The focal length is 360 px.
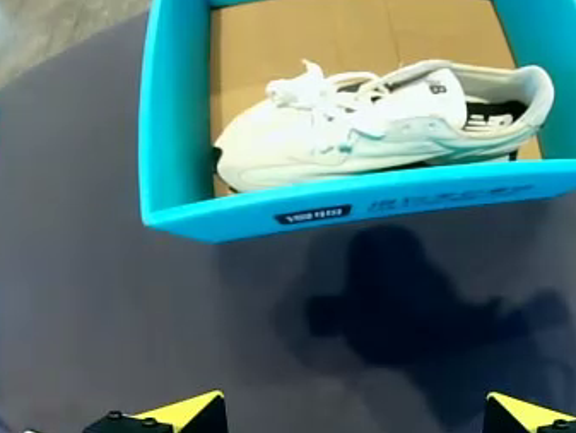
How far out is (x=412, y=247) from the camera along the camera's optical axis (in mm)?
330

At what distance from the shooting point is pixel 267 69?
371 mm

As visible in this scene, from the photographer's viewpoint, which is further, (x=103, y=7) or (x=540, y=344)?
(x=103, y=7)

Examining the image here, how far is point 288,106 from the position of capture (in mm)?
289

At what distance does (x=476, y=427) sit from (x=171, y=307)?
0.345 metres

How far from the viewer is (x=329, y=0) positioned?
37.7 centimetres

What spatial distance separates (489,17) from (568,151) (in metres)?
0.206

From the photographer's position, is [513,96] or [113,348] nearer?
[513,96]

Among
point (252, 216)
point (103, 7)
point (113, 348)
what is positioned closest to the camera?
point (252, 216)

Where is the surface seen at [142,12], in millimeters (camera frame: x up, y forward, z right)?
(289, 422, -216)

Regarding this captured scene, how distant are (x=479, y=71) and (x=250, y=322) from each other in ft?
1.023

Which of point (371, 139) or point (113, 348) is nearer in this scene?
point (371, 139)

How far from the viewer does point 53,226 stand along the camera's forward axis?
38.8 centimetres

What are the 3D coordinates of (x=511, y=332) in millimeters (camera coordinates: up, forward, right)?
(-116, 302, 227)

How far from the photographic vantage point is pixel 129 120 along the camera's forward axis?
39.3 cm

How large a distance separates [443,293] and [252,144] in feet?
0.738

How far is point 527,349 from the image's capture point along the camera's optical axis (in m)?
0.297

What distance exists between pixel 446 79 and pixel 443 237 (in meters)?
0.158

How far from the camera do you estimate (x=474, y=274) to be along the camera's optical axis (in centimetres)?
31.8

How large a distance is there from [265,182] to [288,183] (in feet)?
0.061

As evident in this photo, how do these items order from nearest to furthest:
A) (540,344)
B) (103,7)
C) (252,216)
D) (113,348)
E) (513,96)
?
(252,216)
(513,96)
(540,344)
(113,348)
(103,7)

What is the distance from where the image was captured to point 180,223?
22.6 centimetres

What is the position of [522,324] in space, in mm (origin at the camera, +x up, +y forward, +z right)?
(-107, 302, 240)
